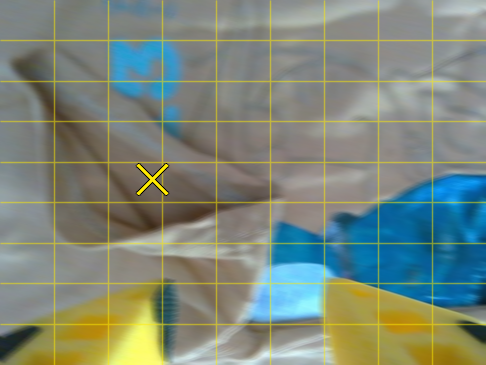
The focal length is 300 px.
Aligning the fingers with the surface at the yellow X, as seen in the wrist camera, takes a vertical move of 1.4 centimeters up.
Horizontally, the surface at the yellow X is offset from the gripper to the left.
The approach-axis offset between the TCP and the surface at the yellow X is 5.3 centimeters.
